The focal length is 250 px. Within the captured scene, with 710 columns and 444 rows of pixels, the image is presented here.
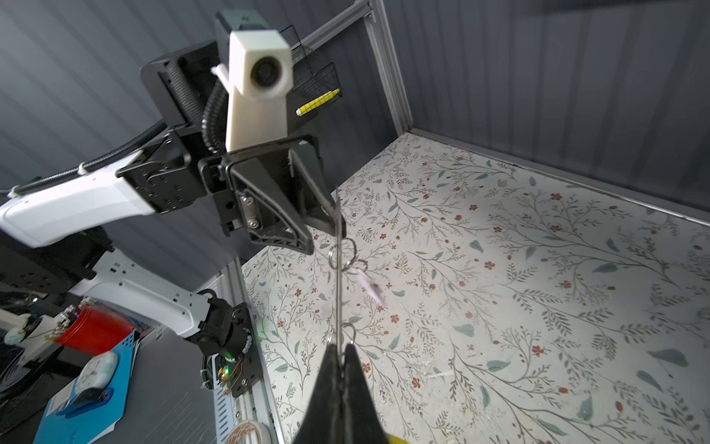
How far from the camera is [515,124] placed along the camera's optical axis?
22.60 inches

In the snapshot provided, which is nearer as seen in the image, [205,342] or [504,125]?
[205,342]

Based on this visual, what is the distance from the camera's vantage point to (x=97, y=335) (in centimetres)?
74.1

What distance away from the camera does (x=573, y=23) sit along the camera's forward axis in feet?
1.281

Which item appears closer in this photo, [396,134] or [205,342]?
[205,342]

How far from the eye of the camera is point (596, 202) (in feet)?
1.481

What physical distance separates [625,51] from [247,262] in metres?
0.906

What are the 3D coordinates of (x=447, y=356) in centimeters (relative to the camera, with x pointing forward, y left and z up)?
(40.2, -16.7, -20.8)

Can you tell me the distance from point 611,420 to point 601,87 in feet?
1.479

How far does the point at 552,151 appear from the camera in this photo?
1.775 ft

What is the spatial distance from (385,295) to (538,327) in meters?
0.252

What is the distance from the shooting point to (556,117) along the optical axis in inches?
19.36

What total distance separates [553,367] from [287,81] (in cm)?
46.0

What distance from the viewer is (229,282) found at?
0.765 m

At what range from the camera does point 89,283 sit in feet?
1.215

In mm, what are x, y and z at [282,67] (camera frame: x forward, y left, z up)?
(163, 40, 92)

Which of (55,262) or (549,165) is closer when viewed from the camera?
(55,262)

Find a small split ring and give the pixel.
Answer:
(359, 265)
